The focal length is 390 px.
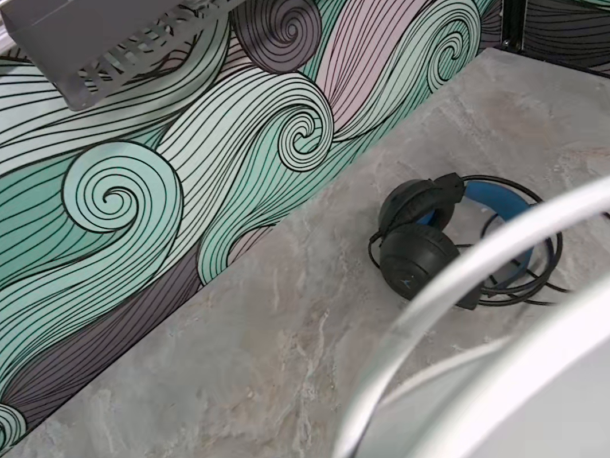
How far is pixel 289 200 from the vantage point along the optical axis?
708 mm

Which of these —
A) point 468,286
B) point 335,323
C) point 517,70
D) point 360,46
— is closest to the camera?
point 468,286

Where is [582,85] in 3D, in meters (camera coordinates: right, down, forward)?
(0.459, -0.218, 0.635)

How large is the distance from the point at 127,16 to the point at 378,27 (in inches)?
17.33

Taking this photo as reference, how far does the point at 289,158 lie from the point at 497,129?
0.35 m

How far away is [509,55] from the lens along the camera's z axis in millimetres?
748

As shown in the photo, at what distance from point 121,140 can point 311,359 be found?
36.0 cm

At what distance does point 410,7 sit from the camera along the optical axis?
677 millimetres

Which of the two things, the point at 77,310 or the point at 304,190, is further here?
the point at 304,190

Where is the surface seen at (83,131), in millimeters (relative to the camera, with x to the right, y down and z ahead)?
(-264, -106, 505)

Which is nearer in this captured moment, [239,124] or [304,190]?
[239,124]

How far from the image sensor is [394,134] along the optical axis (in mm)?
726

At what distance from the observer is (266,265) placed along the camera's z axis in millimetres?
637

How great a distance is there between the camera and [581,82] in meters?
0.64

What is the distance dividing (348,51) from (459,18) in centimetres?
25.1

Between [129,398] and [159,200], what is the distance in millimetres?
277

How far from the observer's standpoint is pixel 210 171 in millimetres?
612

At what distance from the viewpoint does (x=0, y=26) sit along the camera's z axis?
1.326ft

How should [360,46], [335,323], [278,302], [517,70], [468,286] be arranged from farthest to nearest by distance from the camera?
[517,70], [360,46], [278,302], [335,323], [468,286]

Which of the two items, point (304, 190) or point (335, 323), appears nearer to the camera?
point (335, 323)

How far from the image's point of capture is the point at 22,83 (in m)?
0.46

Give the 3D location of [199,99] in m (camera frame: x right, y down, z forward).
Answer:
(-0.141, -0.160, 0.562)

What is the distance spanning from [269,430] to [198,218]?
32.5cm
